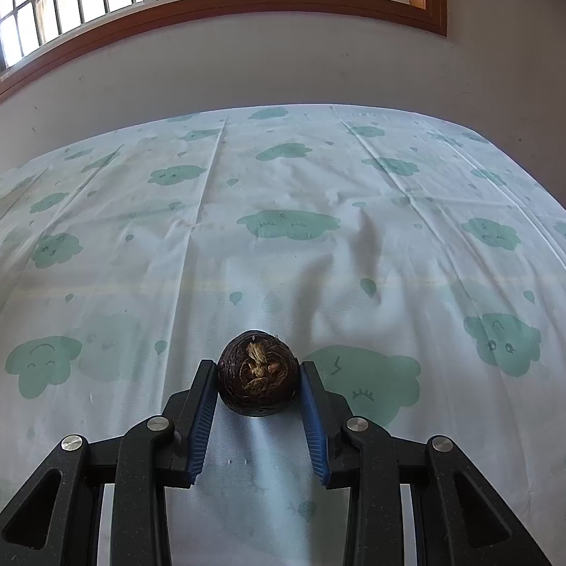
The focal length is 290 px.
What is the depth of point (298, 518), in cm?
8.8
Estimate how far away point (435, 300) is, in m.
0.15
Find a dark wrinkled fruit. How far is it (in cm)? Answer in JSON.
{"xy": [258, 371], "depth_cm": 10.9}
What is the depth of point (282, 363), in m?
0.11
